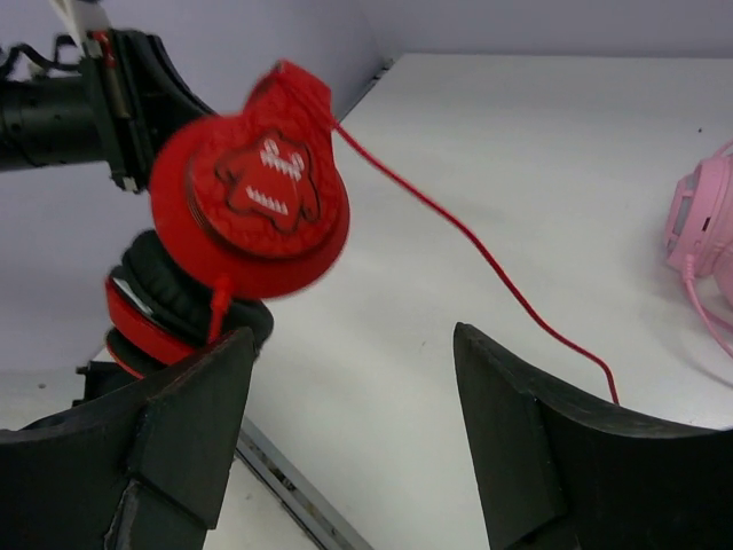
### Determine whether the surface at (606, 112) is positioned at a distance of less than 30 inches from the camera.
Yes

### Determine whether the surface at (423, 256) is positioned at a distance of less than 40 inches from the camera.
Yes

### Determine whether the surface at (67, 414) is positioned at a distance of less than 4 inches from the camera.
Yes

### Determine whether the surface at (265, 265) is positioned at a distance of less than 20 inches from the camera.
Yes

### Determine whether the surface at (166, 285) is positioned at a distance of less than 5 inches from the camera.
No

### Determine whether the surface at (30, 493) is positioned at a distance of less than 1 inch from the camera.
No

